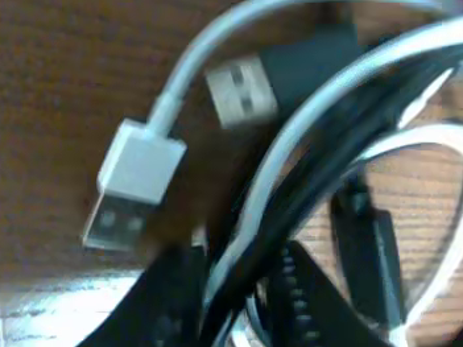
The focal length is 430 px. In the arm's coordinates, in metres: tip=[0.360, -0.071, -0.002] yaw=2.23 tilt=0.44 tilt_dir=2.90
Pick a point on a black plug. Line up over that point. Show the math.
Black plug: pixel (290, 74)
Where the gripper would land: (229, 265)
Offset right in the image ~ 0.015 m
Offset up in the image ~ 0.041 m
Image right, in the arm's axes = (cos(yaw), sin(yaw)) = (cos(2.23), sin(2.23)) = (-0.612, 0.790)
Image up, in the arm's axes = (-sin(yaw), cos(yaw)) = (-0.790, -0.612)
Move = offset right * image right + offset up * image up = 0.015 * (-0.612, 0.790) + 0.041 * (-0.790, -0.612) = (-0.042, -0.013) m
Target = tip + move = (0.360, -0.071) + (-0.042, -0.013) = (0.318, -0.084) m
Length of the move = sqrt((-0.042)**2 + (-0.013)**2) = 0.044 m
Lined up to begin with (within 0.02 m)? 0.044 >= 0.02, so no
